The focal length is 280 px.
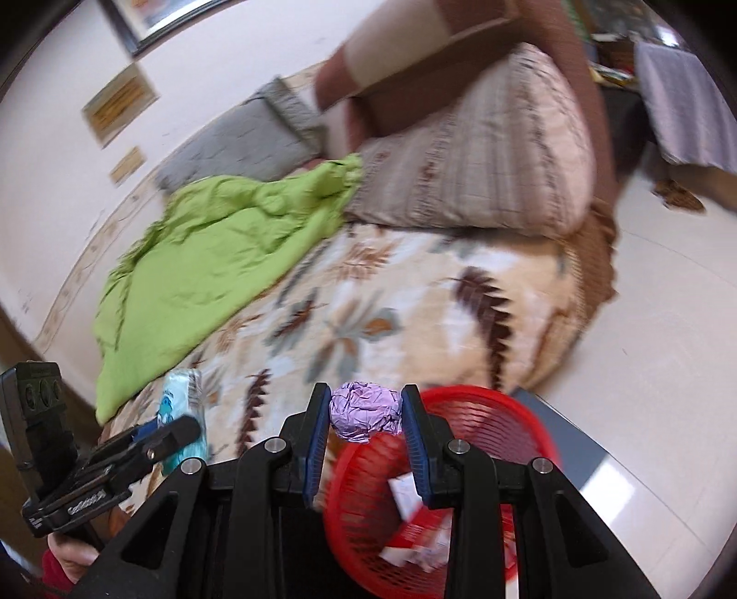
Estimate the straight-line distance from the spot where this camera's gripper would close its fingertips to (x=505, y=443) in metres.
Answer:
0.186

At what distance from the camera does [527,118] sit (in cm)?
25.4

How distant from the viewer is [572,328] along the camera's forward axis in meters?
0.378

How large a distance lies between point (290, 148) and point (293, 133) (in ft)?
0.201

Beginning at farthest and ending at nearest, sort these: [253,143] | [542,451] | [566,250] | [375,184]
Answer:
[253,143]
[375,184]
[566,250]
[542,451]

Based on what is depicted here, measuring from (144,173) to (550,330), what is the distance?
1390 millimetres

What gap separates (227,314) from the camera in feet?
2.356

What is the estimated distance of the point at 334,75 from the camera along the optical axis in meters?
0.691

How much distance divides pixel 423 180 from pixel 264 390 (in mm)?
469

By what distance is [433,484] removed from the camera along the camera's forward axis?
0.229 ft

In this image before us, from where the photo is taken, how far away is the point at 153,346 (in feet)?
2.332

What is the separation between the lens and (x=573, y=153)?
24.4 cm

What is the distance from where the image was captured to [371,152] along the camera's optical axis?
0.750 metres

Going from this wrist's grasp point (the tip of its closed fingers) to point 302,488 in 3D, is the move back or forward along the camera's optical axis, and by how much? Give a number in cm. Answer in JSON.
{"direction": "back", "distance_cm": 5.8}

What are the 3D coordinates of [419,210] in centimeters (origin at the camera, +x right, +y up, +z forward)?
(10.4, 20.1, 49.6)

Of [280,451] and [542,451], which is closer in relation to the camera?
[280,451]

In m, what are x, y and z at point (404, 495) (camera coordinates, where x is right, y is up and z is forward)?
(0.044, -0.191, 0.261)

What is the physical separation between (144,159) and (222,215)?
20.99 inches

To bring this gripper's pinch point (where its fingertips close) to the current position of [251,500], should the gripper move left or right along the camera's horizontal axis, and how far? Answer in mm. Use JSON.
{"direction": "left", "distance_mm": 31}

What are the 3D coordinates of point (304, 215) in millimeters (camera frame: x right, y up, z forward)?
(-163, 282, 731)

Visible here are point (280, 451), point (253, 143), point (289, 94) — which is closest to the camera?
point (280, 451)

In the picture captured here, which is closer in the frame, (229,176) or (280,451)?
(280,451)

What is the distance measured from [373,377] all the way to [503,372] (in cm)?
16.6

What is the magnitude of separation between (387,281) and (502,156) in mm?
269

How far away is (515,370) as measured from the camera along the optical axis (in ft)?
1.092

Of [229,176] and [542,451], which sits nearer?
[542,451]

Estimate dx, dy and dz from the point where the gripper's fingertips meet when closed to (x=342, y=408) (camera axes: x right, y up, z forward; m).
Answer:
(-0.010, -0.003, -0.011)
